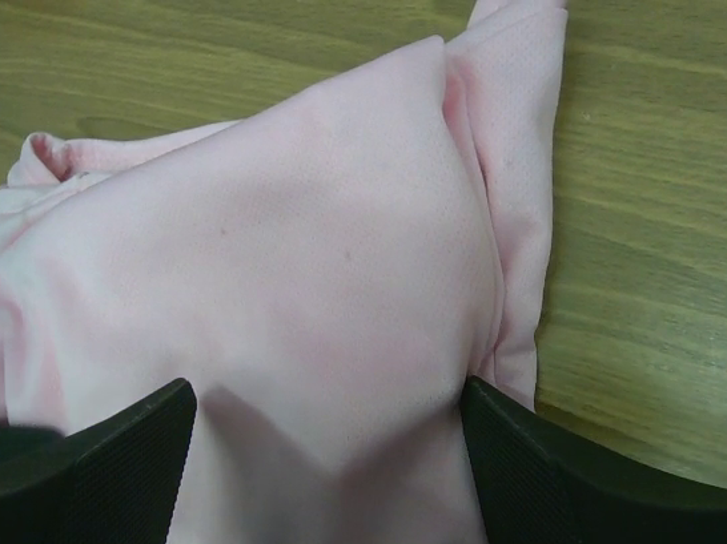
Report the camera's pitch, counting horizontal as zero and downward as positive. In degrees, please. Approx. 67°
